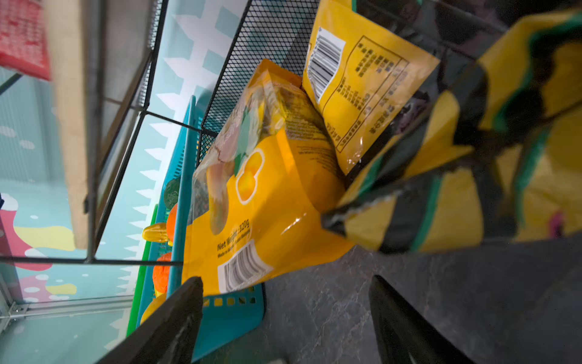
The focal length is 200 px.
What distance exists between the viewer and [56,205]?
1.469ft

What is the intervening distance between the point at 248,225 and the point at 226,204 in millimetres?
35

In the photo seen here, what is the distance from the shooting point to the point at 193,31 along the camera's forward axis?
304 millimetres

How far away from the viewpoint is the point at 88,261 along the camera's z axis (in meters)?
0.14

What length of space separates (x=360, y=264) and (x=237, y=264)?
87 mm

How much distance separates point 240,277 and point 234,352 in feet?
0.72

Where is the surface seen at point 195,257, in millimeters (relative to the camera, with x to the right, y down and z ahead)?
(-71, 60, 158)

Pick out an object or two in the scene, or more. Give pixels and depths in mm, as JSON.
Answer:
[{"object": "yellow snack packets", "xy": [267, 205], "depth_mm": 110}]

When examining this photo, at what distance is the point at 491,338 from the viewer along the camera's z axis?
0.09 metres

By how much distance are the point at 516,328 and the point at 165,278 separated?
35.0 centimetres

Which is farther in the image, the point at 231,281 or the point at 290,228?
the point at 231,281

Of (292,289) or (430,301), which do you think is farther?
(292,289)

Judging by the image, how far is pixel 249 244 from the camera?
11.7 centimetres

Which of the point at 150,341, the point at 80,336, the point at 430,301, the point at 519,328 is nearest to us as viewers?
the point at 150,341

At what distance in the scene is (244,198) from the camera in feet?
0.43

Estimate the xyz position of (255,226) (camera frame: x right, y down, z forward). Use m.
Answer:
(-0.017, 0.028, 0.116)

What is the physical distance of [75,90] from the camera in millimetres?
63

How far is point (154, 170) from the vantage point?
17.76 inches
